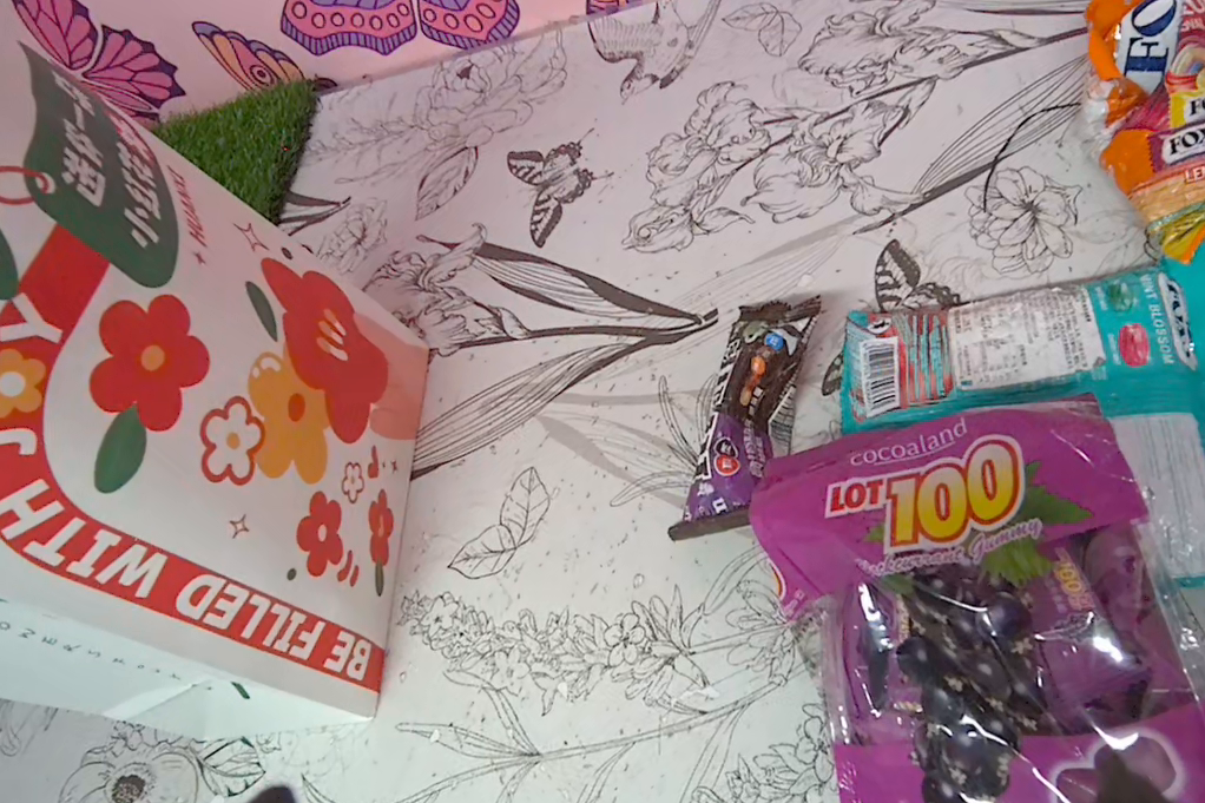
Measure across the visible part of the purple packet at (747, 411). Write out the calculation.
Actual size ≈ 11.0 cm
Edges: (712, 530), (781, 302)
Apparent size = √((781 − 712)² + (530 − 302)²) = 238 px
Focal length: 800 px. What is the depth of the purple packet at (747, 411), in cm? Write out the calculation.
Depth = focal length × actual size / apparent size = 800 × 11.0 / 238 = 37.0 cm
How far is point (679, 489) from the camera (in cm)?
40.5
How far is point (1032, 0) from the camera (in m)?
0.477
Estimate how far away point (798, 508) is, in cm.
29.0
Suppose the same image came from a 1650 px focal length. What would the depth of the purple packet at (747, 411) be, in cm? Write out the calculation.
Depth = focal length × actual size / apparent size = 1650 × 11.0 / 238 = 76.3 cm
